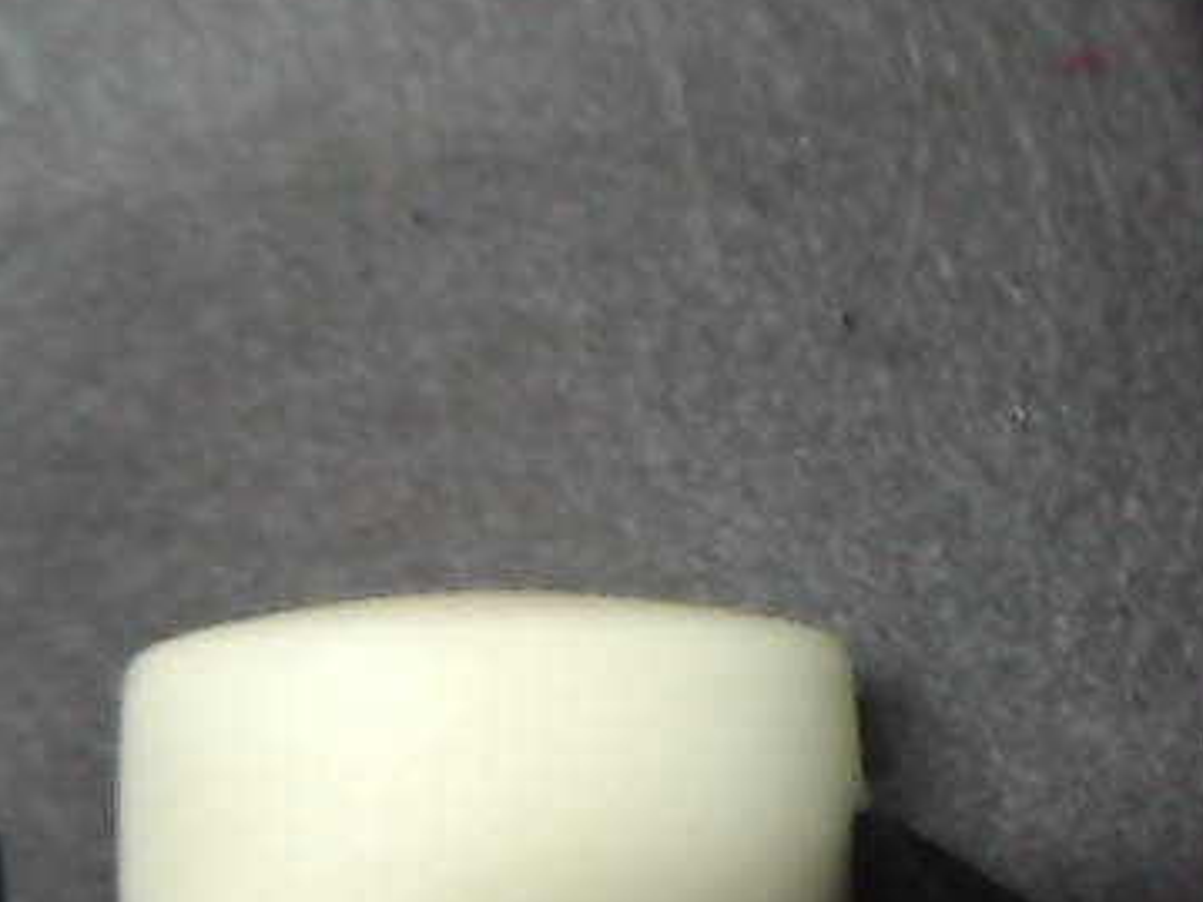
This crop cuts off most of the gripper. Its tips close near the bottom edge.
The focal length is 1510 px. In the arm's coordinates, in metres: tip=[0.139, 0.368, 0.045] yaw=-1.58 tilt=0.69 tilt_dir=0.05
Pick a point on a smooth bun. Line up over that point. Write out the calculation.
Smooth bun: pixel (490, 843)
Spot straight below the gripper: (430, 871)
Error right in the picture ≈ 0.005 m
Error up in the picture ≈ 0.000 m
Picture right, in the arm's axes = (cos(yaw), sin(yaw)) = (cos(-1.58), sin(-1.58)) = (-0.009, -1.000)
Picture up, in the arm's axes = (-sin(yaw), cos(yaw)) = (1.000, -0.009)
Move = error right × picture right + error up × picture up = 0.005 × (-0.009, -1.000) + 0.000 × (1.000, -0.009) = (0.000, -0.005) m
New position = tip + move = (0.139, 0.368) + (0.000, -0.005) = (0.139, 0.363) m
Length of the move = √(0.000² + (-0.005)²) = 0.005 m
Lined up to begin with (within 0.02 m)? 0.005 < 0.02, so yes
